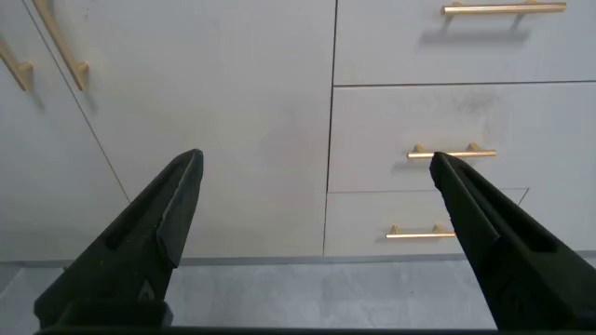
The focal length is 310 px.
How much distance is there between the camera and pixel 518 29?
420 millimetres

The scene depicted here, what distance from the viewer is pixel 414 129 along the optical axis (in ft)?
1.756

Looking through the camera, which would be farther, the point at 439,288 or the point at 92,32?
the point at 439,288

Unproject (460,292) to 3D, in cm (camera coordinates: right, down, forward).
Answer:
(41.4, 31.6, 76.0)

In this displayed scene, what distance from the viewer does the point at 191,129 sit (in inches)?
21.16

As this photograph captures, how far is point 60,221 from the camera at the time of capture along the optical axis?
71.4 cm

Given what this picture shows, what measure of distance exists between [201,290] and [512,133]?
784mm

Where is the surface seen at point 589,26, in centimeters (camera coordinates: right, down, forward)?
(40.6, -19.5, 41.7)

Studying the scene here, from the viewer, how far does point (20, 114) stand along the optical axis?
51.2 cm

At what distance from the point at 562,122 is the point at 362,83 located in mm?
364

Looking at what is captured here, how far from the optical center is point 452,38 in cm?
43.0

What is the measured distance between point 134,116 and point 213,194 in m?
0.221

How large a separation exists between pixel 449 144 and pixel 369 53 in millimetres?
240

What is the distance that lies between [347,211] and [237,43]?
0.425 m

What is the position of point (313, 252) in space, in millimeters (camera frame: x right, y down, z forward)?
(46, 230, 816)

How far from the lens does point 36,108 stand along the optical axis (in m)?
0.504

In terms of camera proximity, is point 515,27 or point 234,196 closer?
point 515,27

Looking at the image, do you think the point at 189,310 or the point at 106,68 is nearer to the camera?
the point at 106,68

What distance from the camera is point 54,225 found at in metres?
0.725

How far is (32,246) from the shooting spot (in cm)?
78.2

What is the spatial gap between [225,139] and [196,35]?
0.183 metres
